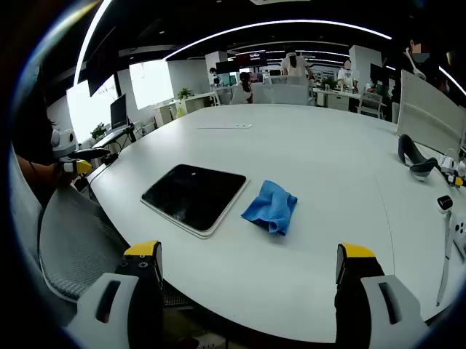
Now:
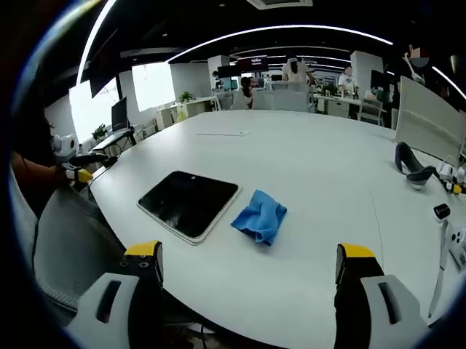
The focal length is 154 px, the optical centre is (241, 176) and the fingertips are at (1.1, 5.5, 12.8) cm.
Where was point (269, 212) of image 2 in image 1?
[281, 201]
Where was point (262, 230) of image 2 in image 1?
[276, 220]
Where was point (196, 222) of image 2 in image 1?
[205, 215]
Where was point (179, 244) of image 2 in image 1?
[187, 238]
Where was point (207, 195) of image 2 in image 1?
[214, 188]
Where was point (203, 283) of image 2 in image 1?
[213, 277]
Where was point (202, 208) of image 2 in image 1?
[210, 201]
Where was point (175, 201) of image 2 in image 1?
[179, 196]
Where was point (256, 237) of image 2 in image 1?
[270, 227]
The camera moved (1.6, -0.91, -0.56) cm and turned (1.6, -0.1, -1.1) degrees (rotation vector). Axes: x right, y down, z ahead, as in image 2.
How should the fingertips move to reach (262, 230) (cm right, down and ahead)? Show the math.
Match in image 1: (276, 220)
Lens distortion: small
With the camera's turn undone = (276, 220) rotated by (-1.6, 0.1, 1.1) degrees = (276, 225)
Shift in x = 276 − 262 = 14 px
Pixels from centre = 276 − 241 = 35 px
Depth = (focal length × move right − pixels from centre × move ahead) / shift = (154 × 1.6 − 35 × (-0.56)) / 14 = (246.4 − (-19.6)) / 14 = 266 / 14 = 19.0 cm
Right of the camera ≈ 2.7 cm
Down from the camera ≈ 7.0 cm
Offset = (right, down, depth) − fingertips = (2.7, 7.0, 19.0) − (1.1, 5.5, 12.8) = (1.6, 1.5, 6.2) cm
If I closed now, would that point be between the fingertips? no
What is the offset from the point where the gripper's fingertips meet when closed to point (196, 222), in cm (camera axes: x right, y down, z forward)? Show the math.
Match in image 1: (205, 215)
Lens distortion: small
With the camera's turn undone = (205, 215) rotated by (-1.6, 0.1, 1.1) degrees = (204, 219)
Shift in x = 204 − 196 = 8 px, too small to triangulate
Depth ≈ 26.1 cm
Right of the camera ≈ -8.0 cm
Down from the camera ≈ 8.2 cm
Offset = (right, down, depth) − fingertips = (-8.0, 8.2, 26.1) − (1.1, 5.5, 12.8) = (-9.1, 2.7, 13.3) cm
If I closed now, would that point be between the fingertips? no
